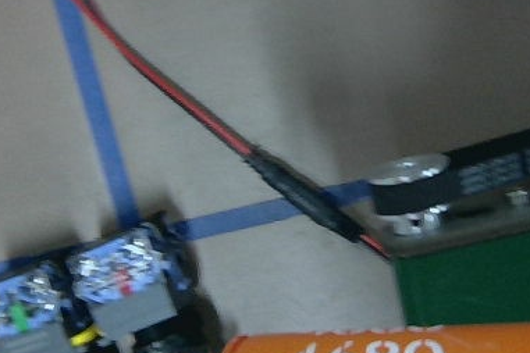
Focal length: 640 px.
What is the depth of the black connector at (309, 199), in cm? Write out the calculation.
Real size ≈ 5.9 cm
Endpoints: (249, 154), (359, 237)
Size in the image = sqrt((359 - 249)^2 + (237 - 154)^2) = 138 px
Distance = focal length * real size / size in the image = 640 * 5.9 / 138 = 27.4 cm
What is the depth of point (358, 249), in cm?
28.2
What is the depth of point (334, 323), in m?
0.289
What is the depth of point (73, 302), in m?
0.269
